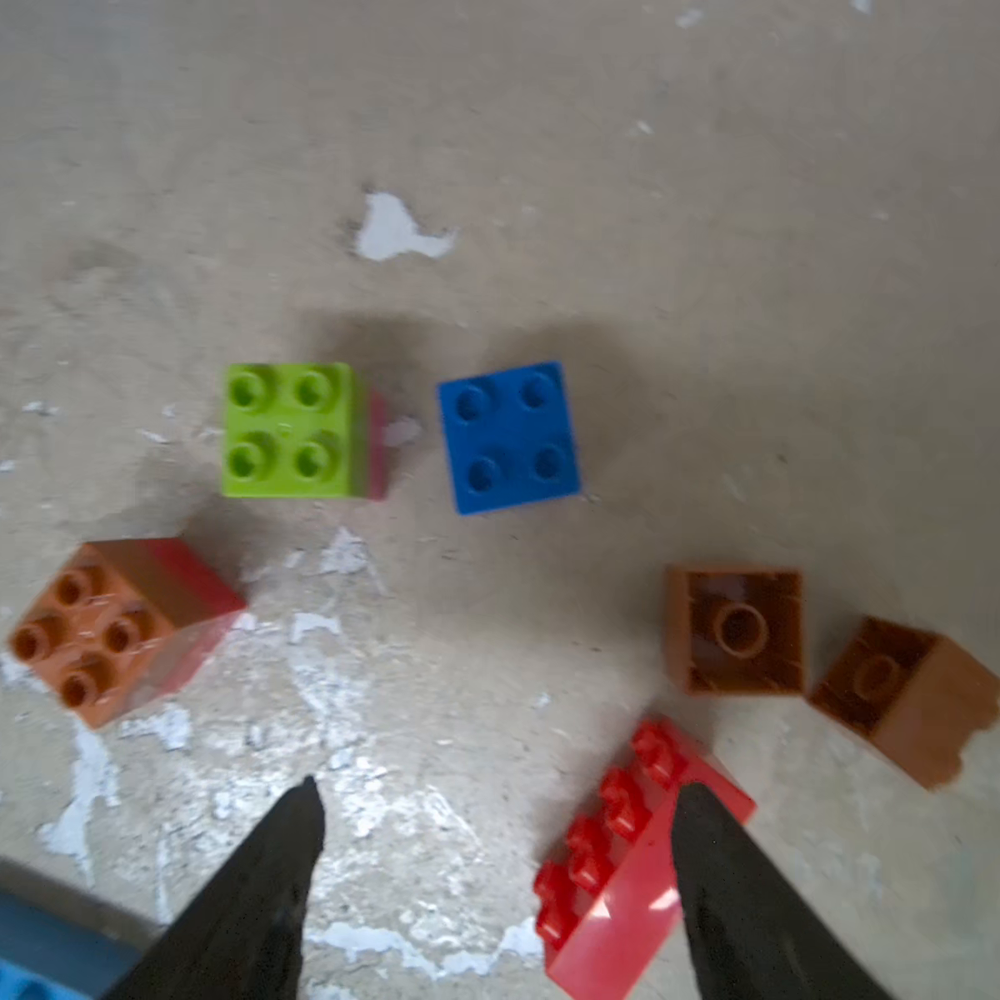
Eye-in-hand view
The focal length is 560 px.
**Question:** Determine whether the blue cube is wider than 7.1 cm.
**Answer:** no

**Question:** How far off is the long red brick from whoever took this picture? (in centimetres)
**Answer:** 14.0 cm

